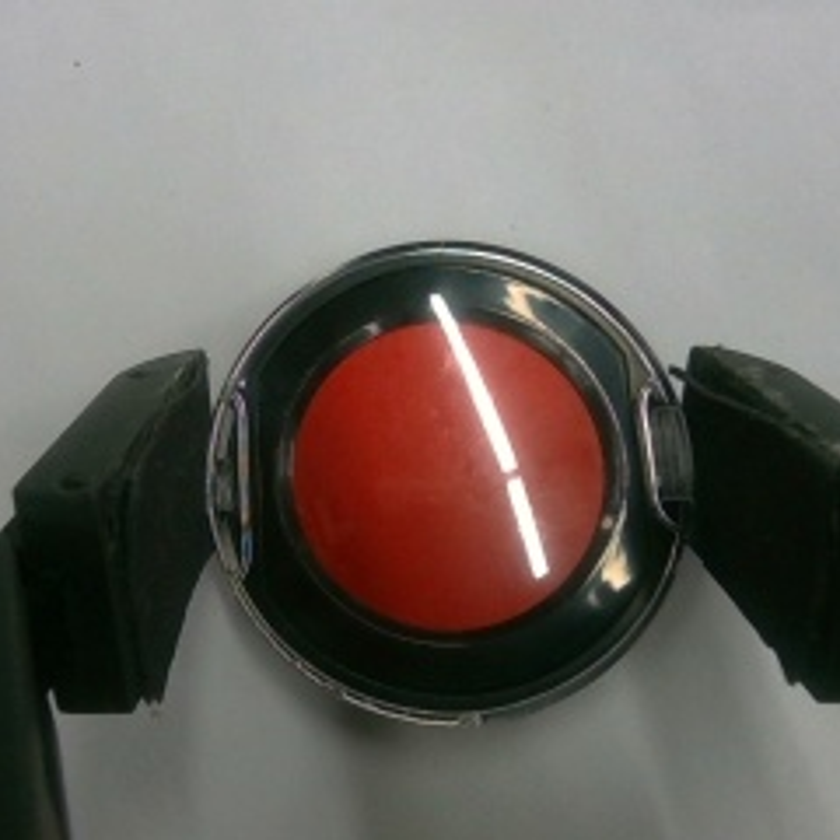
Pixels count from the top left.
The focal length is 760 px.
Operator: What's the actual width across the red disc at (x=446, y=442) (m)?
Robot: Approx. 0.034 metres
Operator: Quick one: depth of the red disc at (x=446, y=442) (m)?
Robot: Approx. 0.084 metres
